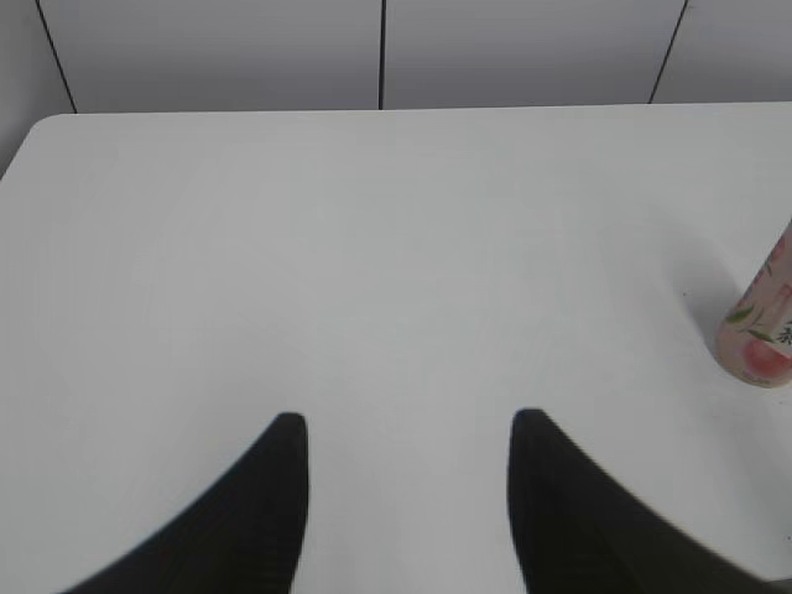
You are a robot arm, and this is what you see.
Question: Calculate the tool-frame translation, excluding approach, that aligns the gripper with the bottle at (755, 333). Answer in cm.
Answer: right 25.3 cm, down 12.0 cm

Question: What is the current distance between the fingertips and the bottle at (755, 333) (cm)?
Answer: 41.0 cm

